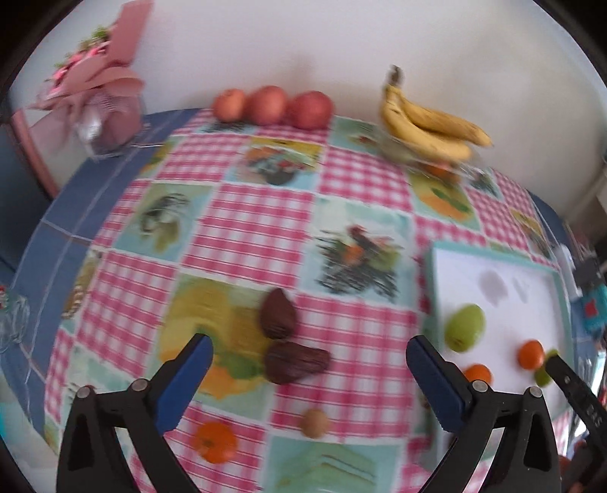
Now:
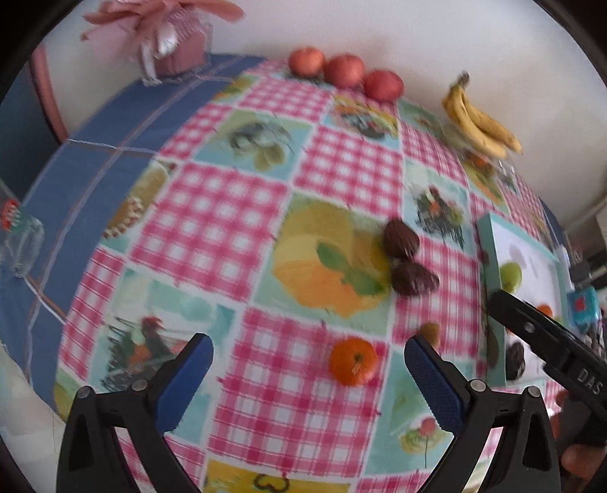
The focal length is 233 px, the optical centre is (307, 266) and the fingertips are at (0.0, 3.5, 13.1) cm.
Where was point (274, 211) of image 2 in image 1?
[162, 297]
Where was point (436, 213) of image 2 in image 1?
[353, 262]
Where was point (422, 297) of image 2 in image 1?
[314, 377]
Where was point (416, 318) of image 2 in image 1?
[303, 402]
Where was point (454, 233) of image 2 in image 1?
[380, 283]
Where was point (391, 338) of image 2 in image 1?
[269, 422]
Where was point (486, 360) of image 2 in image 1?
[426, 436]
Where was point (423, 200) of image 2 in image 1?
[336, 247]
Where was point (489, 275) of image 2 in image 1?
[431, 330]
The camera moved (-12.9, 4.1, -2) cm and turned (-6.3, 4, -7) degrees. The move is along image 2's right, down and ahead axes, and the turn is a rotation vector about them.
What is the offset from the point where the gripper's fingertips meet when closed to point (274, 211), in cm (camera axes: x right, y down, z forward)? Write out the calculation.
Same point in image 1: (162, 297)
Lens distortion: too large to triangulate
Depth ≈ 21.1 cm
Right of the camera ≈ -3.1 cm
Down from the camera ≈ -5.2 cm
From the fingertips = (right, down, depth) − fingertips = (-3.1, -5.2, 21.1) − (0.0, 3.5, 13.1) = (-3.1, -8.7, 8.0) cm
If I closed now, would that point be between the fingertips? no
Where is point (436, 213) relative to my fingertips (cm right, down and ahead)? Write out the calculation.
Same point in image 1: (353, 262)
Lens distortion: too large to triangulate
Depth ≈ 25.6 cm
Right of the camera ≈ 16.2 cm
Down from the camera ≈ -6.7 cm
From the fingertips = (right, down, depth) − fingertips = (16.2, -6.7, 25.6) − (0.0, 3.5, 13.1) = (16.2, -10.2, 12.5) cm
If I closed now, would that point be between the fingertips? no
